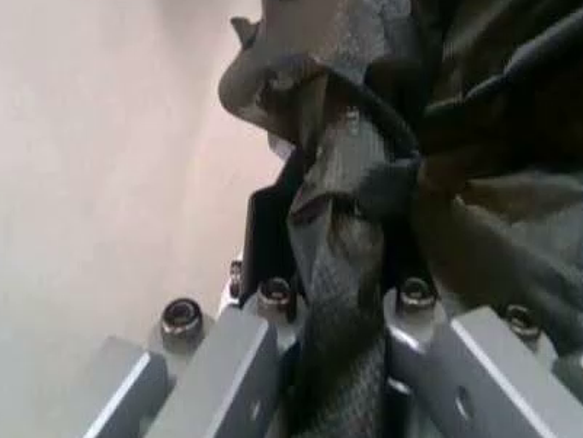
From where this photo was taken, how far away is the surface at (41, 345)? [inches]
15.6in.
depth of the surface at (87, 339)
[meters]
0.410m.
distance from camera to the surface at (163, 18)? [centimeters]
33.2cm.
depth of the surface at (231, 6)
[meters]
0.345m.
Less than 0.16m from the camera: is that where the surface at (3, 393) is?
Nope.
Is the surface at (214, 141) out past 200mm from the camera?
Yep.
